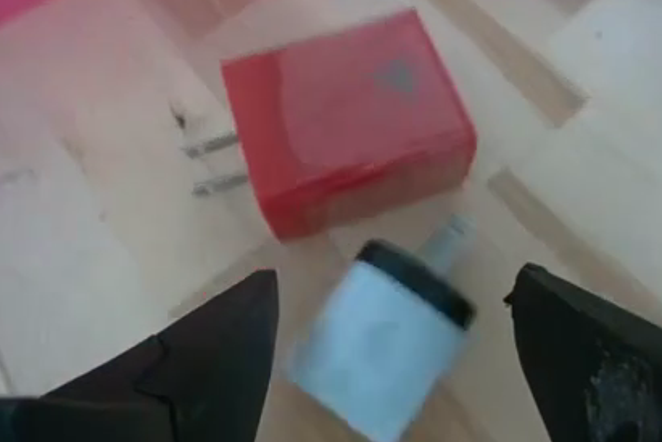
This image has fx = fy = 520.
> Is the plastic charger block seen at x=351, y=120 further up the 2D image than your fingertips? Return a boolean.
True
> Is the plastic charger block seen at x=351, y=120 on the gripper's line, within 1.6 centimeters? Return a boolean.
False
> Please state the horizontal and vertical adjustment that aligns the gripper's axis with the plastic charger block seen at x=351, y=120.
Left 10 millimeters and up 30 millimeters
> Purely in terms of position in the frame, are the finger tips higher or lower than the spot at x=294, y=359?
Higher
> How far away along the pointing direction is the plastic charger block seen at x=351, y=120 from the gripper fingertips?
30 millimeters
